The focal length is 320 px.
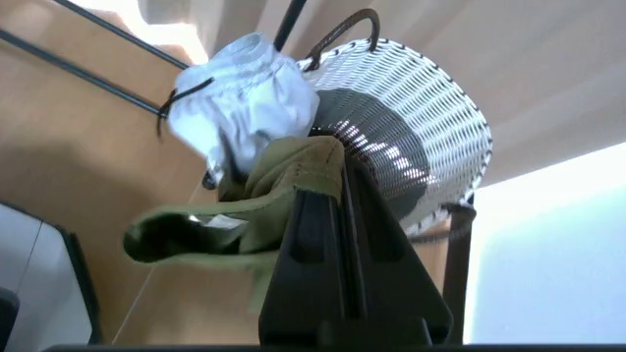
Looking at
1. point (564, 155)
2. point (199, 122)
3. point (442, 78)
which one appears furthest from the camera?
point (564, 155)

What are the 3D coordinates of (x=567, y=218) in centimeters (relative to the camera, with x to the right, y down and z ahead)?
(67.0, 11.2, 82.5)

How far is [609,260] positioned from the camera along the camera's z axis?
2.313ft

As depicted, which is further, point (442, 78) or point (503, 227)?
point (503, 227)

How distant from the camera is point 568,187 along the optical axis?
2.822 ft

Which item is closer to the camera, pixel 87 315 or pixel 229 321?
pixel 87 315

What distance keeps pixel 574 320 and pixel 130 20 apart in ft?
4.359

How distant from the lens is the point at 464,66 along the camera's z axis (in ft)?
2.409

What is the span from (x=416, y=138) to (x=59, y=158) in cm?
81.6

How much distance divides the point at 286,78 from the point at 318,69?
143 millimetres

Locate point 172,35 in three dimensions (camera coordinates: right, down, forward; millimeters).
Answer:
(-397, -397, 889)

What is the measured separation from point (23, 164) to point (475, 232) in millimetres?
1248

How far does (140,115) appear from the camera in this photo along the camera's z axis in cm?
79.4

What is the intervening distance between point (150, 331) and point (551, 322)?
911 mm

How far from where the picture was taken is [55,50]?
76.2 centimetres

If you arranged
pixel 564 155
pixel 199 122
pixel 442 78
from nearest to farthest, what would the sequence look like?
1. pixel 199 122
2. pixel 442 78
3. pixel 564 155

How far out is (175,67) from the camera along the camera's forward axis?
873 mm

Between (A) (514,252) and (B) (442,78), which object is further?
(A) (514,252)

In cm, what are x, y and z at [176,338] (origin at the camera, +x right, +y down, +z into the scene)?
(-29.6, 35.3, 67.9)

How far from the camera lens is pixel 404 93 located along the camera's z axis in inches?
26.86

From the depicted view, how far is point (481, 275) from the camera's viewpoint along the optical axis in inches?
37.89

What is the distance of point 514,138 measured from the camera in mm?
896

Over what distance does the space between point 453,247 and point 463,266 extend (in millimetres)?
86
